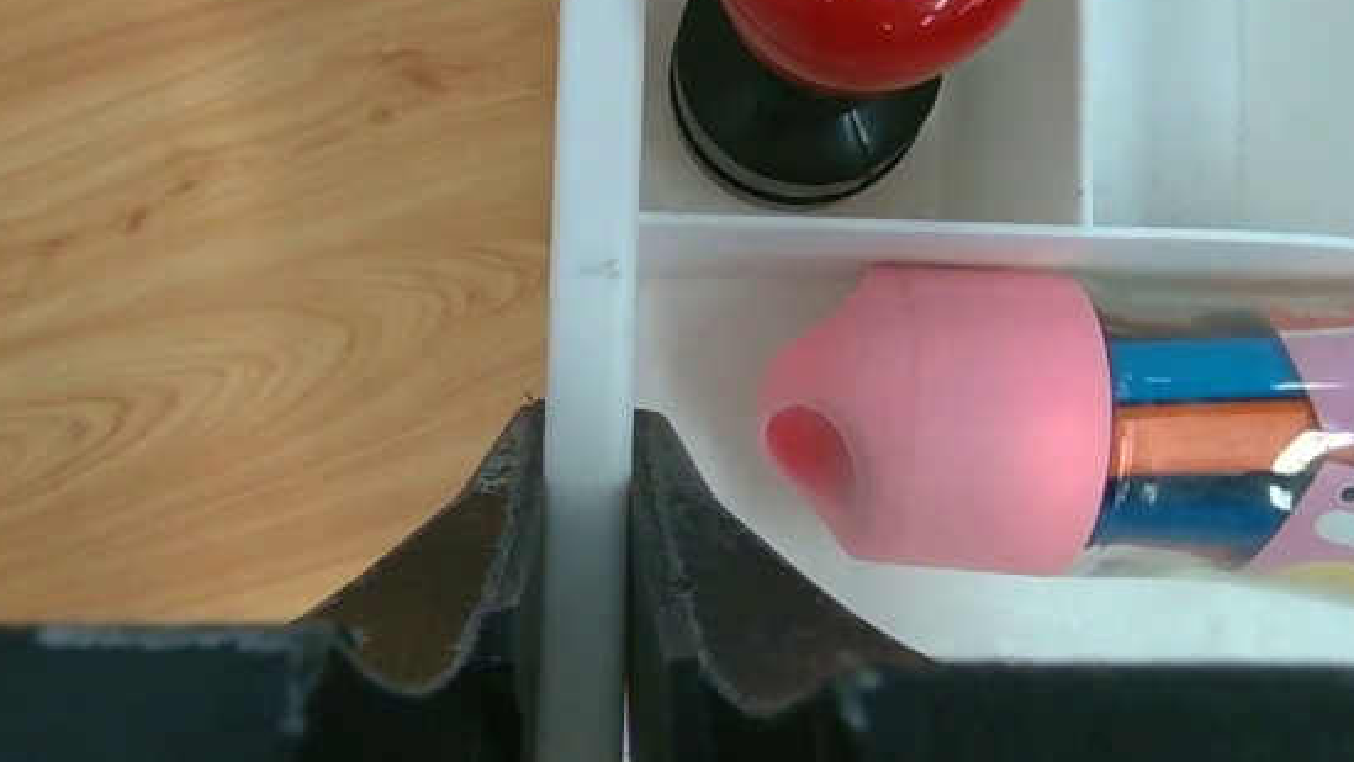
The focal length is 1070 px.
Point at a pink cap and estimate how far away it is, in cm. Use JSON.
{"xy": [938, 395], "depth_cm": 13.1}
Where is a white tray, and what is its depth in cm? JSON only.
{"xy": [1296, 90], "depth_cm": 16.2}
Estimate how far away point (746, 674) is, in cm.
6.6
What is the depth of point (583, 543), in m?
0.113
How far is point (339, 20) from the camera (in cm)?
39.0
